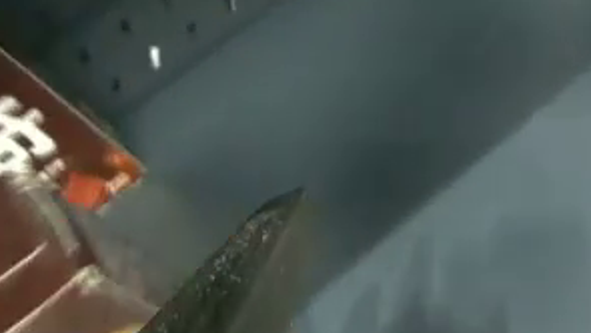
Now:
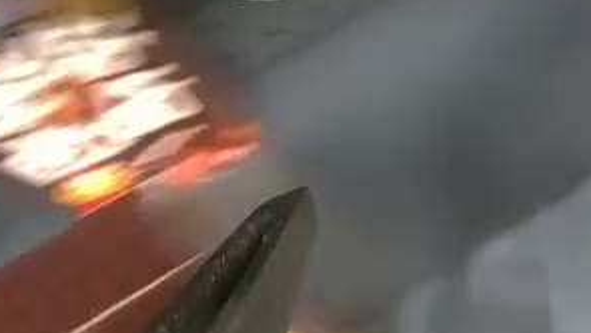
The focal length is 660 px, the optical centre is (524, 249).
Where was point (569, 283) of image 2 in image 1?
[476, 259]
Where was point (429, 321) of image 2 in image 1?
[343, 316]
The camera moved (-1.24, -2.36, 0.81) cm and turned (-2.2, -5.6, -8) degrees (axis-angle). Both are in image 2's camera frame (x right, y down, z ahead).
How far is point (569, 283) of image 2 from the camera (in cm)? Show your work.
Same point in image 1: (476, 259)
Lens distortion: small
Without the rotation = (476, 259) rotated by (2.2, 5.6, 8) degrees = (541, 231)
Disparity in y = 231 - 283 = -52 px
Pixels from centre = 231 - 249 = -18 px
Depth = (focal length * move down - pixels from centre * move ahead) / disparity = (660 * (-2.36) - (-18) * 0.81) / (-52) = (-1557.6 - (-14.58)) / (-52) = -1543.02 / (-52) = 29.7 cm
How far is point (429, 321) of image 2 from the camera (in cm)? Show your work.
Same point in image 1: (343, 316)
Lens distortion: small
Without the rotation = (343, 316) rotated by (2.2, 5.6, 8) degrees = (405, 269)
Disparity in y = 269 - 321 = -52 px
Pixels from centre = 269 - 249 = 20 px
Depth = (focal length * move down - pixels from centre * move ahead) / disparity = (660 * (-2.36) - 20 * 0.81) / (-52) = (-1557.6 - 16.2) / (-52) = -1573.8 / (-52) = 30.3 cm
